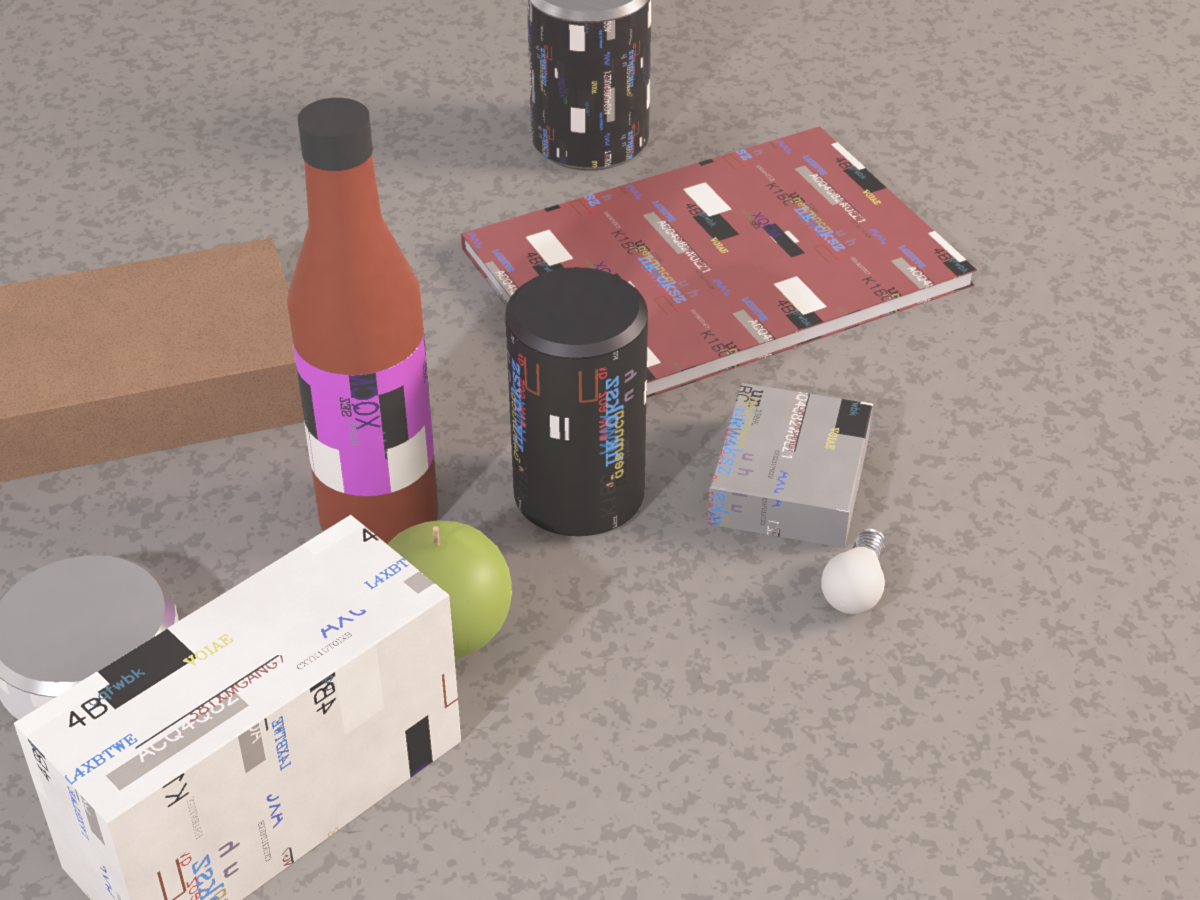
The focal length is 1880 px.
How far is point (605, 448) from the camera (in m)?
0.888
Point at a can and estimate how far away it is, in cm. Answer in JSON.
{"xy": [577, 399], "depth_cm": 86.4}
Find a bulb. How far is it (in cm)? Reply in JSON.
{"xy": [856, 575], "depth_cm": 87.2}
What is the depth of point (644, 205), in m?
1.117
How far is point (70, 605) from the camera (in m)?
0.849
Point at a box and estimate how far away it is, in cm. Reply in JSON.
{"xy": [249, 725], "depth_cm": 72.0}
